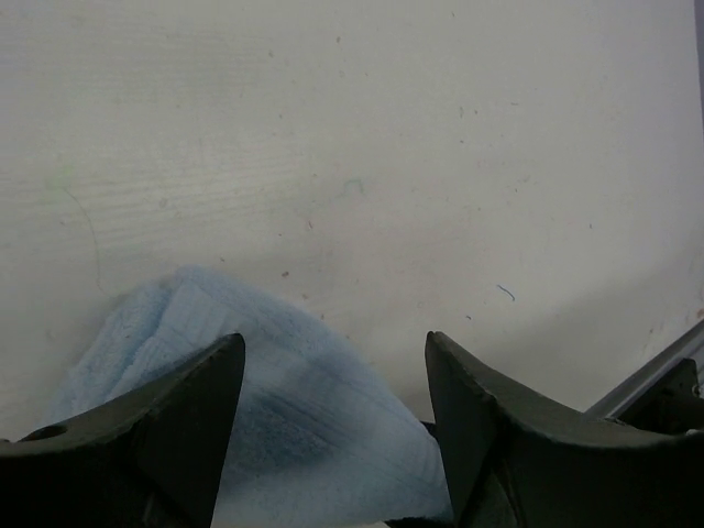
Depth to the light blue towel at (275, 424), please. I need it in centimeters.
16.3 cm.

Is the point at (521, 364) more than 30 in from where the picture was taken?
No.

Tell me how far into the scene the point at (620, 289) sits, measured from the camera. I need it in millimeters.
421 mm.

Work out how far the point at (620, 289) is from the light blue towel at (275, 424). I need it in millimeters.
391 mm.

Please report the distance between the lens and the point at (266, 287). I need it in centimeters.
21.3 cm.

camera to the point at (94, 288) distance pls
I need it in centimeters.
17.1 cm.

